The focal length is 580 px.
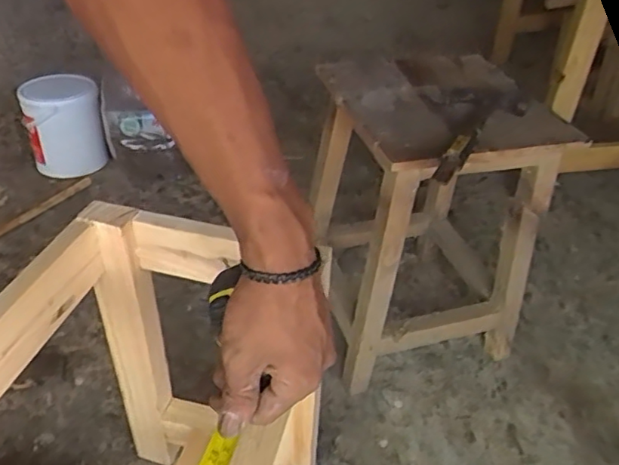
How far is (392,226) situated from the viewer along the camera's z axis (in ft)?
2.618

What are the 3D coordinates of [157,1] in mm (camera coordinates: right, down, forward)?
(-77, -117, 293)

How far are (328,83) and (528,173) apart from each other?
333 millimetres

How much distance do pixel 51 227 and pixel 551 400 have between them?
107.8cm

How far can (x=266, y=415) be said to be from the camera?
0.385 m

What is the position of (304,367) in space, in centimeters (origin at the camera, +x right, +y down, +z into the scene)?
(-0.3, 8.7, 37.6)

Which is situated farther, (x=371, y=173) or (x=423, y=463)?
(x=371, y=173)

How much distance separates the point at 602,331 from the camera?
1.179 metres

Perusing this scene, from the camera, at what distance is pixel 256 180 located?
34.3 centimetres

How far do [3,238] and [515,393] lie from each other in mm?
1078

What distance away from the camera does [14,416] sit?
2.954 feet

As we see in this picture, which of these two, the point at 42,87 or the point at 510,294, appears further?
the point at 42,87

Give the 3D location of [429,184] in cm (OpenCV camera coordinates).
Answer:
(28.9, -11.5, 139.1)

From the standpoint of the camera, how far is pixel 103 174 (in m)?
1.480

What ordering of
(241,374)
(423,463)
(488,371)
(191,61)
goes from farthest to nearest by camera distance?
(488,371), (423,463), (241,374), (191,61)

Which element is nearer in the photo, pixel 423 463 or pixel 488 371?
pixel 423 463

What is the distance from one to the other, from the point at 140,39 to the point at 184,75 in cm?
2.8

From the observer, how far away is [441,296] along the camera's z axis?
120.2cm

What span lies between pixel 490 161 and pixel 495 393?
45.2 centimetres

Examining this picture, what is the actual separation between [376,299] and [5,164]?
113.5 cm

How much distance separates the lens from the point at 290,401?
15.01 inches

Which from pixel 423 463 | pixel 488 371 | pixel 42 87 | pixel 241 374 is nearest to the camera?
pixel 241 374

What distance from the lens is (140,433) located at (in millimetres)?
835
